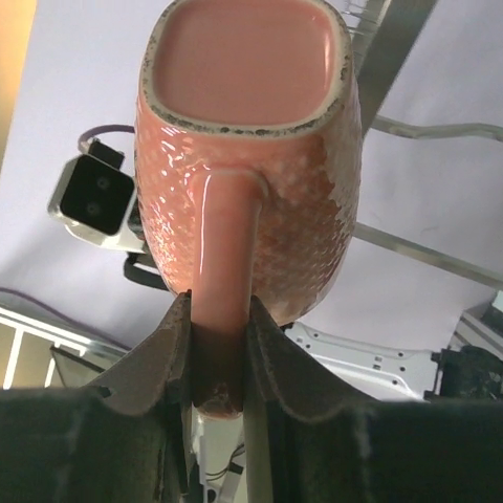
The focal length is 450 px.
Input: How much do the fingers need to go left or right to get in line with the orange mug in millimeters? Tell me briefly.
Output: Should be 7 mm right.
